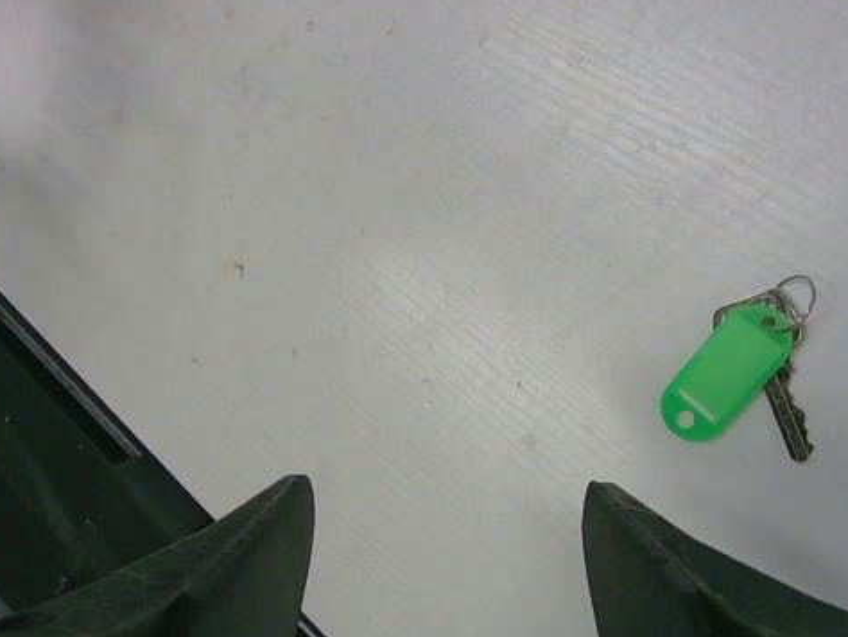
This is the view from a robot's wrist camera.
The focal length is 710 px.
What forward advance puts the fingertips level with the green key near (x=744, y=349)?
7.1 cm
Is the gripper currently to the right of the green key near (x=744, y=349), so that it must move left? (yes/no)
No
